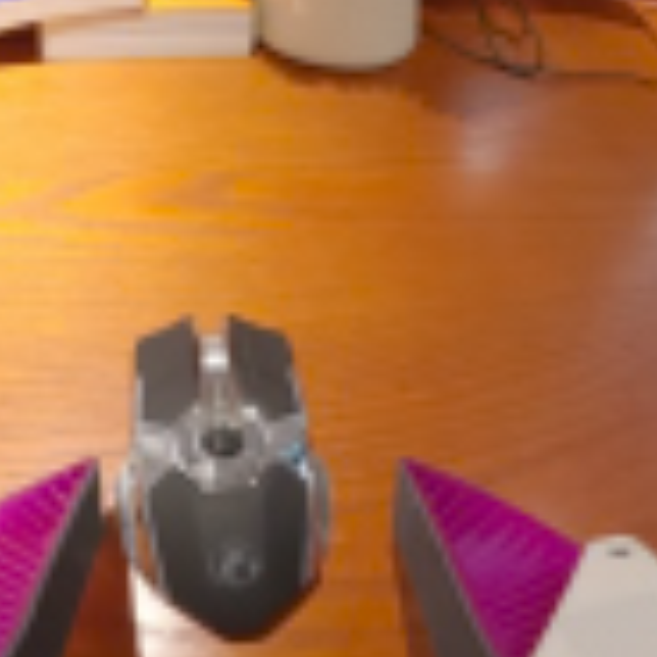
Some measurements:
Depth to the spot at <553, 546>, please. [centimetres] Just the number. 11.8
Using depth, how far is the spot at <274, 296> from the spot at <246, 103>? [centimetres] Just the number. 15.6
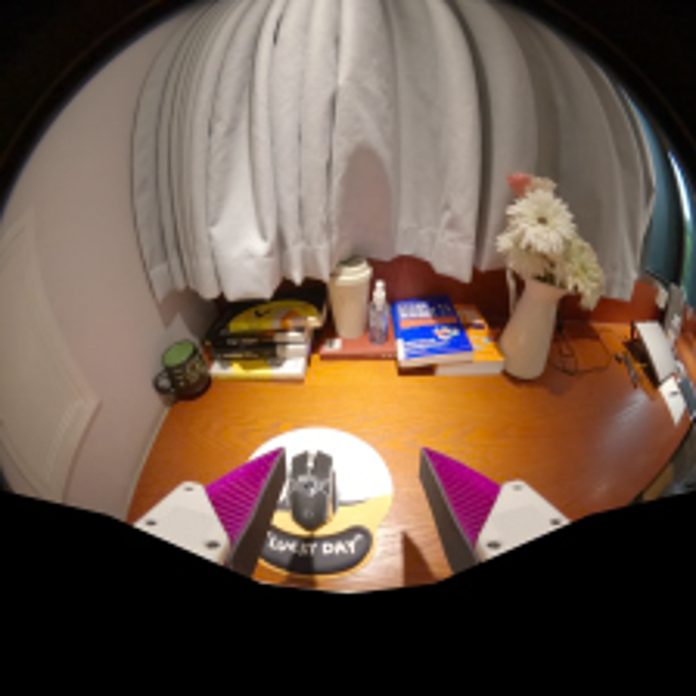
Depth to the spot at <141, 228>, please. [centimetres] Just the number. 35.1
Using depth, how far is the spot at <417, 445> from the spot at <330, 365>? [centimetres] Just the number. 25.0
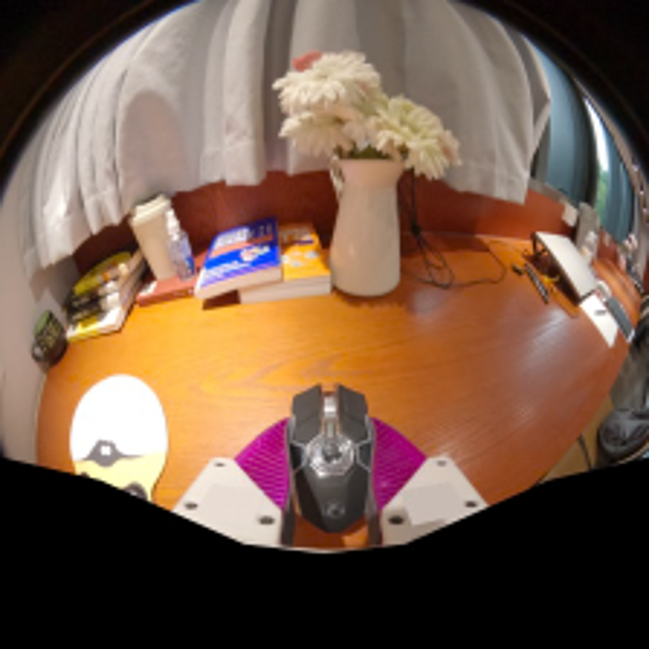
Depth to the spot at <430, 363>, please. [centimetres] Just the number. 31.7
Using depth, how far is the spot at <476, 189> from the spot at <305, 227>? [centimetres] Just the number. 37.4
